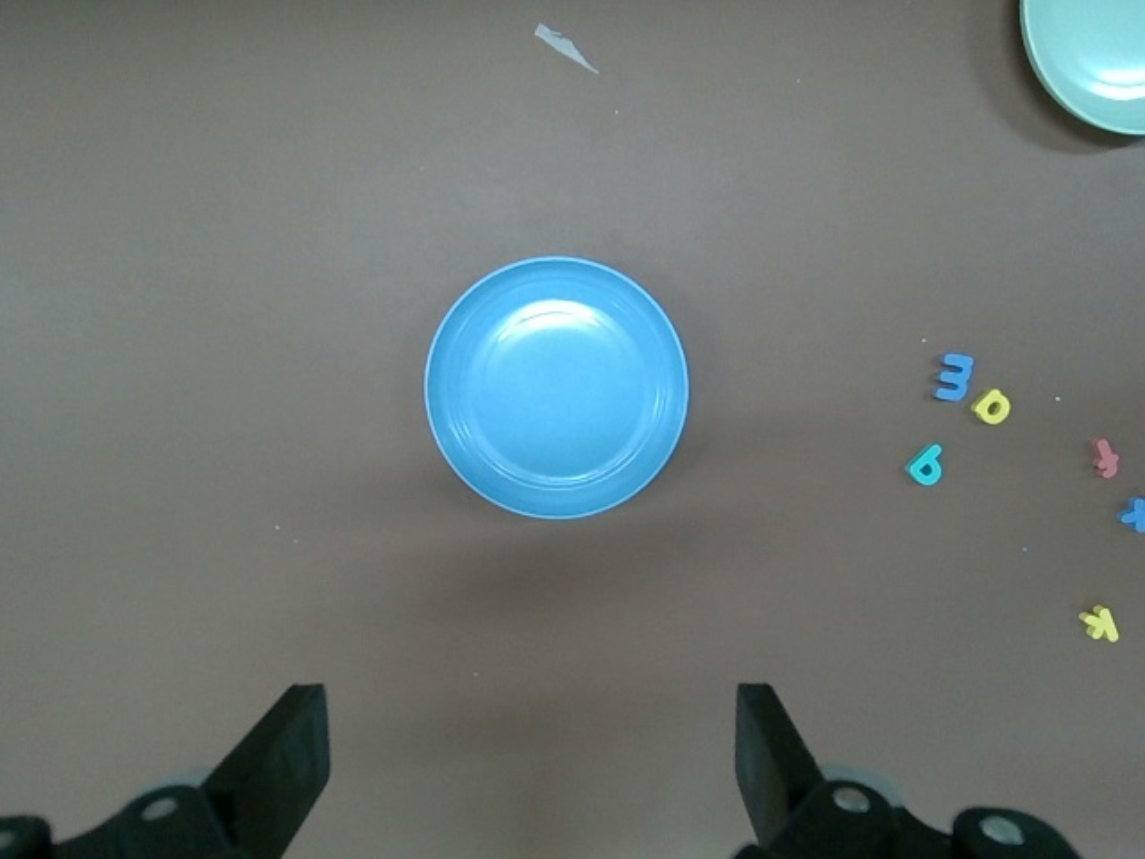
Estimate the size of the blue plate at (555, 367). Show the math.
Actual size ≈ 19.8 cm
Edges: (424, 388), (687, 388)
Apparent size = 687 - 424 = 263 px
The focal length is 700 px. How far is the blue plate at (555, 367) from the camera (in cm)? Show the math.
Depth = focal length × actual size / apparent size = 700 × 19.8 / 263 = 52.7 cm
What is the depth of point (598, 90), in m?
0.51
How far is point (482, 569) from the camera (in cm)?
56.7
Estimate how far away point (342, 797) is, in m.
0.60
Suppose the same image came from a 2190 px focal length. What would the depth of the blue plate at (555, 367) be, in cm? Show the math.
Depth = focal length × actual size / apparent size = 2190 × 19.8 / 263 = 164.9 cm
